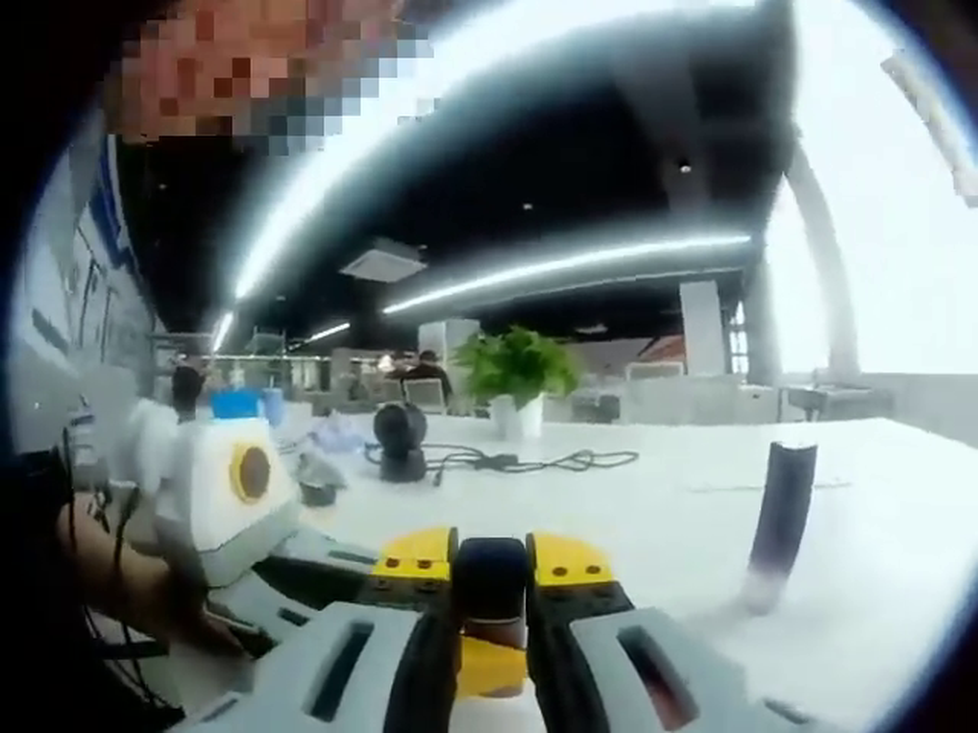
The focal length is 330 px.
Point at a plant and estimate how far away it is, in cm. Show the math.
Position in the image: (524, 365)
Edges: (468, 380), (566, 351)
Span in the image = √((566 − 468)² + (380 − 351)²) = 102 px
Real span ≈ 28.4 cm
Depth = focal length × real span / span in the image = 330 × 28.4 / 102 = 91.9 cm
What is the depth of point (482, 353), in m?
0.903
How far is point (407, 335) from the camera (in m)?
5.508
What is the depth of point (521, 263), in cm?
431.4
